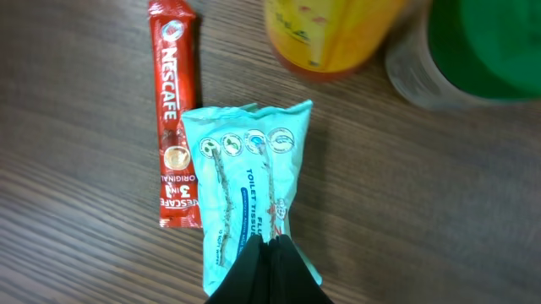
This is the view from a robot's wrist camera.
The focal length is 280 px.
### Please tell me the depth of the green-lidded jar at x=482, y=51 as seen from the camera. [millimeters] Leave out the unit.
96

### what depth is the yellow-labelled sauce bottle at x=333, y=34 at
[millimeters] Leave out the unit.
98

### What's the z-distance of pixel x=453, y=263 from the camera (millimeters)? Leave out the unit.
185

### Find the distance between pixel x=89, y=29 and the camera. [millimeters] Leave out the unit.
195

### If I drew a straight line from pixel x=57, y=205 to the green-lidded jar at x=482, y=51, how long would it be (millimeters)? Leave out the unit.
277

